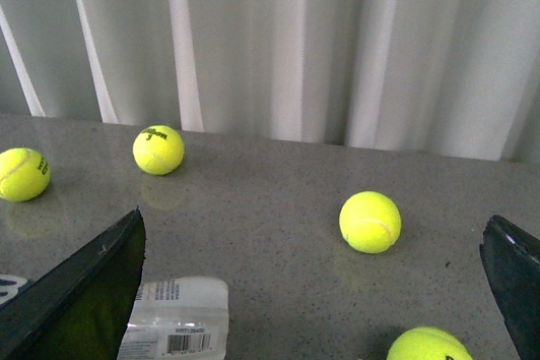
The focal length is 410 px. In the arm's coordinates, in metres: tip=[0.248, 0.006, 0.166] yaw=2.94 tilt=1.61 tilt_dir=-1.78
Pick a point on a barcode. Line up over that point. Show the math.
Barcode: at (189, 343)
Where the gripper would land: below the image
Offset right in the image ≈ -0.075 m
Offset up in the image ≈ 0.115 m
Image right, in the arm's axes = (cos(yaw), sin(yaw)) = (cos(2.94), sin(2.94)) = (-0.980, 0.200)
Image up, in the arm's axes = (-sin(yaw), cos(yaw)) = (-0.200, -0.980)
Move = offset right × image right + offset up × image up = -0.075 × (-0.980, 0.200) + 0.115 × (-0.200, -0.980) = (0.050, -0.128) m
New position = tip + move = (0.248, 0.006) + (0.050, -0.128) = (0.298, -0.122) m
Distance to move = √(0.050² + (-0.128)²) = 0.137 m
Lined up to begin with (within 0.02 m)? 0.137 ≥ 0.02, so no
